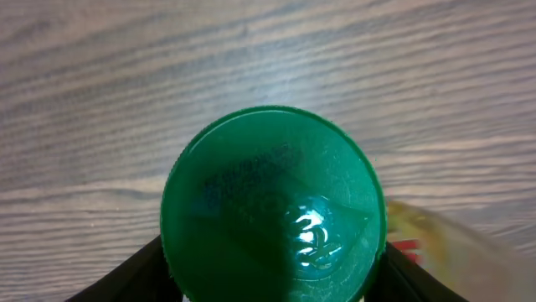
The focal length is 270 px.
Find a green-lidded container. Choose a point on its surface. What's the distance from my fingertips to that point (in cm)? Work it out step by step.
Where the fingertips would meet: pixel (266, 248), depth ~ 9.5 cm
Green-lidded container: pixel (274, 221), depth ~ 8.4 cm
Forward = object depth - fingertip depth = 8.4 - 9.5 = -1.1 cm
Right of the fingertips ~ 0.3 cm
Down from the fingertips ~ -1.2 cm
Total distance = sqrt(forward**2 + right**2 + down**2) = sqrt((-1.1)**2 + 0.3**2 + (-1.2)**2) = 1.7 cm
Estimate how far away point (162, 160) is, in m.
0.196
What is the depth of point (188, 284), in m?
0.078
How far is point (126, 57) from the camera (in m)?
0.196
